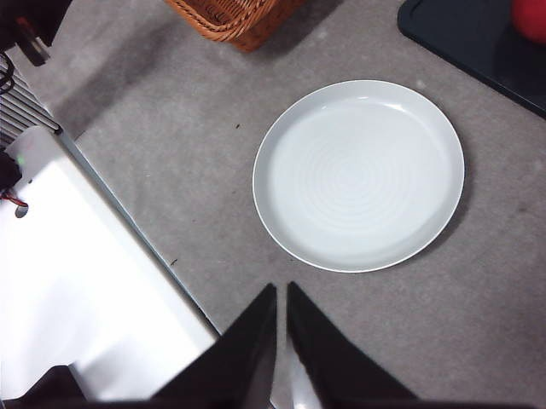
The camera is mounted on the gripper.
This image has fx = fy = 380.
Query: What's the z-distance of the plate from the camera? I need it in centimetres. Number only.
Result: 35.5
Query: For my lab report, what is the width of the plate? I need it in centimetres. Number only.
Result: 18.5
